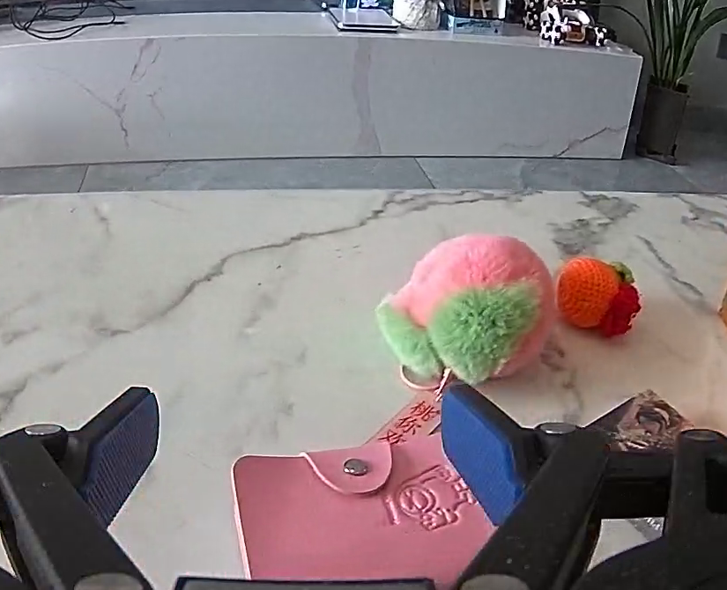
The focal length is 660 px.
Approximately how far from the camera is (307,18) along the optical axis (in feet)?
4.98

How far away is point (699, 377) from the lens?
363mm

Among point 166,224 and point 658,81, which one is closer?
point 166,224

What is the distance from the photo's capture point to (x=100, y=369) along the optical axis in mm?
328

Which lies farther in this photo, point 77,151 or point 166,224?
point 77,151

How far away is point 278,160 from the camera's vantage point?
5.008 feet

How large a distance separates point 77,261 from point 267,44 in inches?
43.42

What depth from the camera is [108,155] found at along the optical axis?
1443 mm

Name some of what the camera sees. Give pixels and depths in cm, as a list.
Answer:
- pink card holder [354,514]: 24.8 cm

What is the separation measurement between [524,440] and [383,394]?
0.23m

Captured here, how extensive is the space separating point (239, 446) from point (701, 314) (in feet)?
1.05

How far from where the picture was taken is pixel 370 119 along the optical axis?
1527 millimetres

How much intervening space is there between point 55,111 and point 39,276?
1155 mm

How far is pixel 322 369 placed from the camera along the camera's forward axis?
34.7cm

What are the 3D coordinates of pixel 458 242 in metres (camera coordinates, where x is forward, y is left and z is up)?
(0.336, -0.049, 0.026)

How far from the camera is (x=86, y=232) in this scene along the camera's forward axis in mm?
437

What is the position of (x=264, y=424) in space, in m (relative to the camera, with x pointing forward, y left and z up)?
(0.312, 0.047, -0.063)
